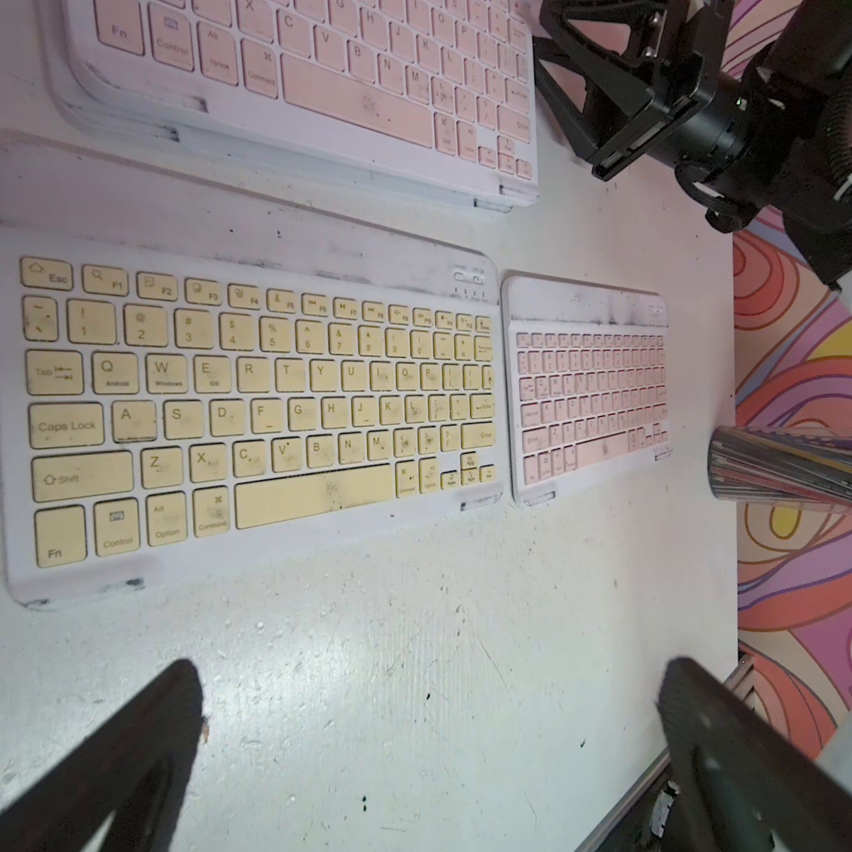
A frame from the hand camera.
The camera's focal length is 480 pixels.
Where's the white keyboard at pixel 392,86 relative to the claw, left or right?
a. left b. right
a.
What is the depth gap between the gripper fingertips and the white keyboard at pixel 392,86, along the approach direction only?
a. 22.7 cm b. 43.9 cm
a.
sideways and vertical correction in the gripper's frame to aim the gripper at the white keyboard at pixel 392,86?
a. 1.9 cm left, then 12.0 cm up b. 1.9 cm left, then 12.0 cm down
a.
